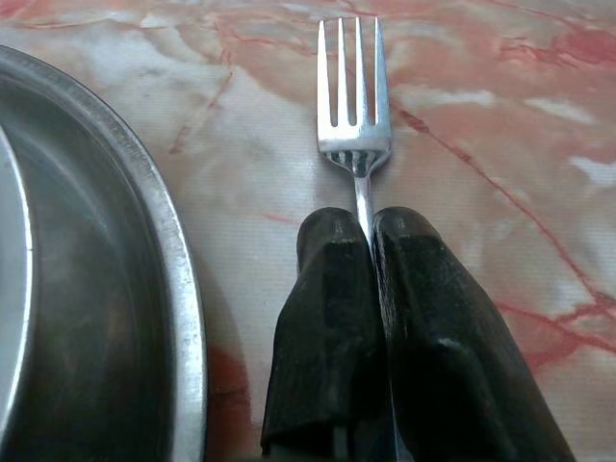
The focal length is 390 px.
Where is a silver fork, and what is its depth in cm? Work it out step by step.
Location: (358, 146)
Opposite edges: (318, 134), (391, 134)
Apparent size = 391 - 318 = 73 px
Physical size: about 2.5 cm
Distance = focal length * physical size / apparent size = 390 * 2.5 / 73 = 13.4 cm
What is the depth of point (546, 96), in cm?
14.9
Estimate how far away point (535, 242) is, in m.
0.11
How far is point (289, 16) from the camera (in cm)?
17.0
